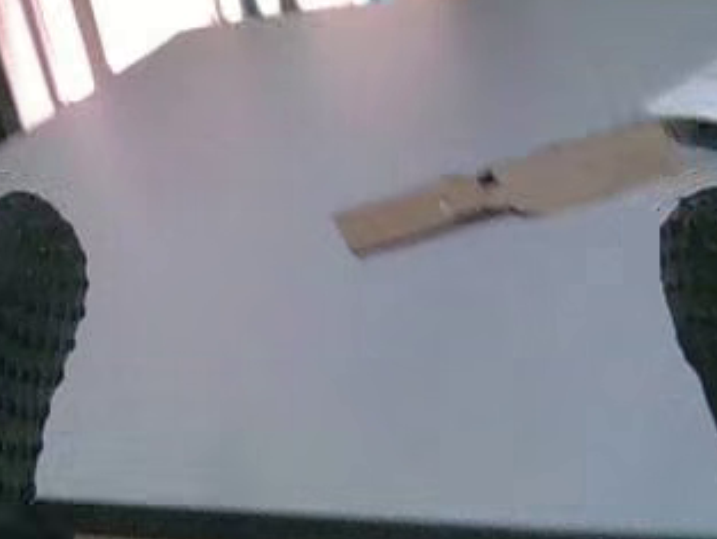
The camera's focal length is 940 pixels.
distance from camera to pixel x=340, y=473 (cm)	29.2
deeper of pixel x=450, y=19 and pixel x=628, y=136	pixel x=450, y=19
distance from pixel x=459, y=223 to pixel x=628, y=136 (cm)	10.9
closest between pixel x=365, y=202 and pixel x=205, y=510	pixel x=205, y=510
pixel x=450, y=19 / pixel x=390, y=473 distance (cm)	54.5
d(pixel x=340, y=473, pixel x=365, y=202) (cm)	19.2
